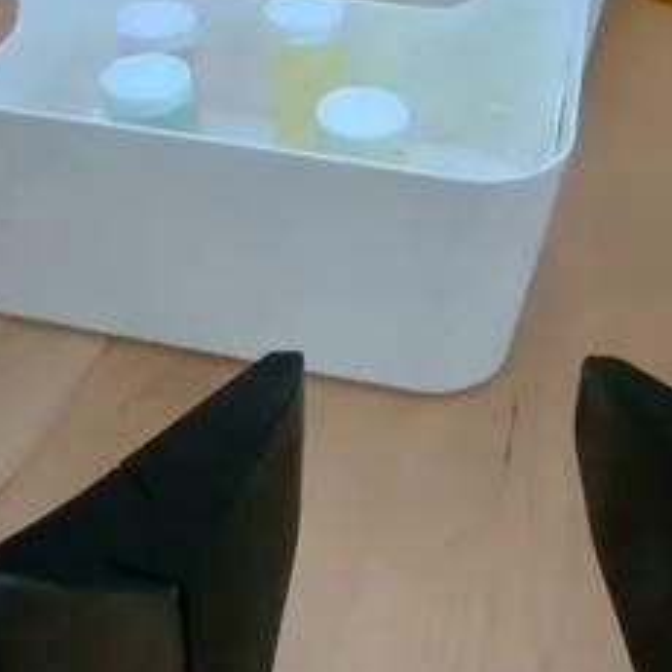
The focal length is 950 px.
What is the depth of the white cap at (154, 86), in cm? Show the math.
True size ≈ 2.6 cm
Opposite edges: (100, 86), (191, 86)
Apparent size = 191 - 100 = 91 px
Depth = focal length × true size / apparent size = 950 × 2.6 / 91 = 27.1 cm
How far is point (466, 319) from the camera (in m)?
0.247
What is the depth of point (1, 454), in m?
0.249
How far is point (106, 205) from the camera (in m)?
0.245
